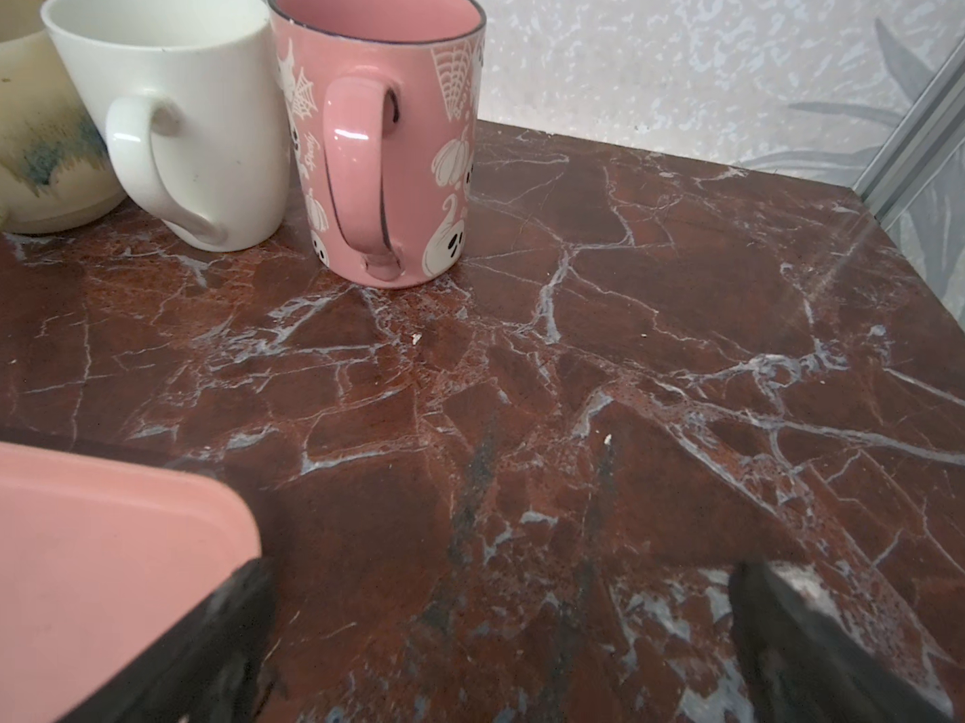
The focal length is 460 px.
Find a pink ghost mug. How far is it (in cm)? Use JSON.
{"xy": [380, 72], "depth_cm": 16.6}
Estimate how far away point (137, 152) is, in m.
0.163
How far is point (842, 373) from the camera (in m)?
0.256
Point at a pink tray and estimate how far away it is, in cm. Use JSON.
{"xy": [36, 558], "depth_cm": 14.5}
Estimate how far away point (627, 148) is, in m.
0.397
